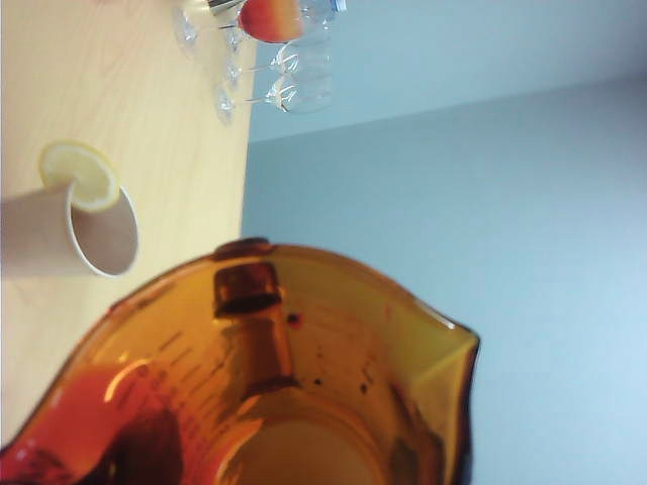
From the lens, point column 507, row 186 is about 2.06 m away.
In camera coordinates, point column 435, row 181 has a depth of 2.17 m.
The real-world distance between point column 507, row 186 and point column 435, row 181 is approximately 0.32 m.
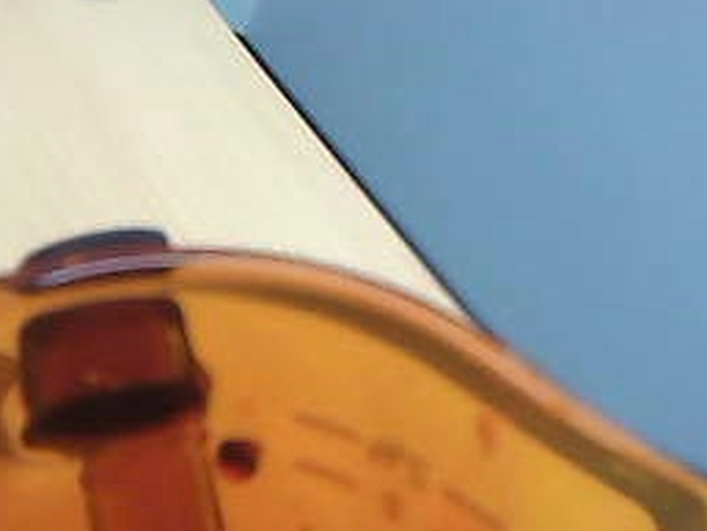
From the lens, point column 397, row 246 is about 0.80 m away.
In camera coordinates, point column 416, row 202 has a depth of 2.32 m.
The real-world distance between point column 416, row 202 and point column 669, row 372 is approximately 0.65 m.
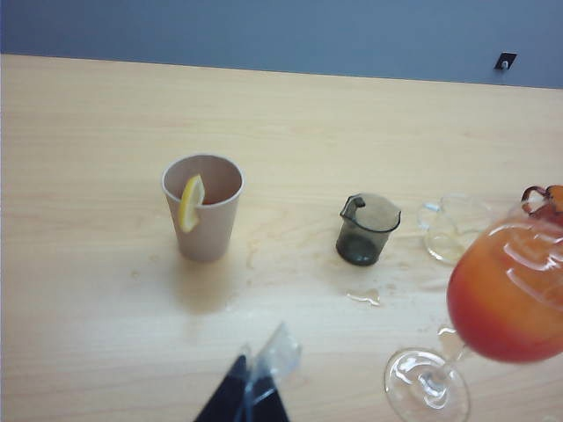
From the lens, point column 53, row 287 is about 0.37 m away.
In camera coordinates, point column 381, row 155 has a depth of 0.61 m.
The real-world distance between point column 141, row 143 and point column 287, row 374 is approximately 0.36 m.
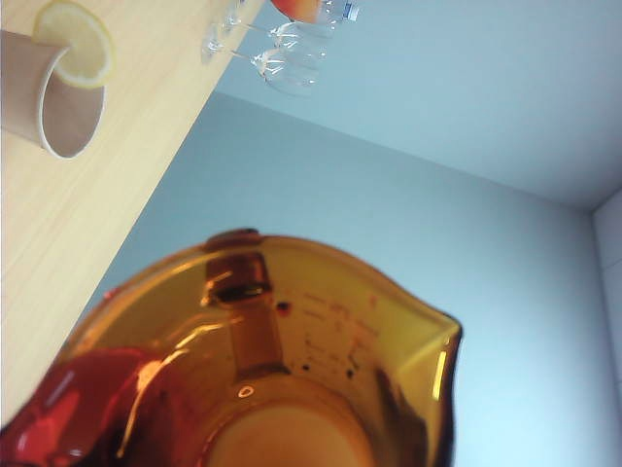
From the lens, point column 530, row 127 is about 2.23 m away.
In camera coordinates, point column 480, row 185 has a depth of 2.50 m.
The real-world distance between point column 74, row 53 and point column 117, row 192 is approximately 0.38 m.
